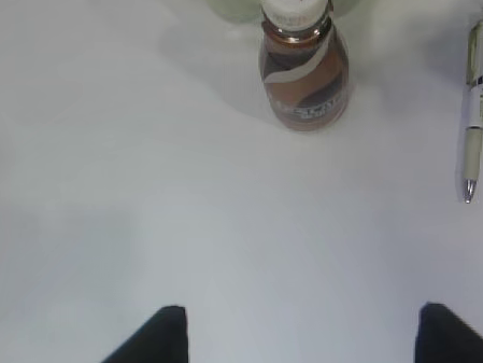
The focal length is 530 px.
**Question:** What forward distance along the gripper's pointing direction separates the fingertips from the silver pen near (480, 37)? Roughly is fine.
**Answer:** Approx. 0.31 m.

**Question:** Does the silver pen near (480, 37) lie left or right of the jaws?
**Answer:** Confirmed: right.

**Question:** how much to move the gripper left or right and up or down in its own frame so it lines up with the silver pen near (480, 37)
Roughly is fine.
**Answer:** It's 0.14 m to the right and 0.05 m up in the gripper's frame.

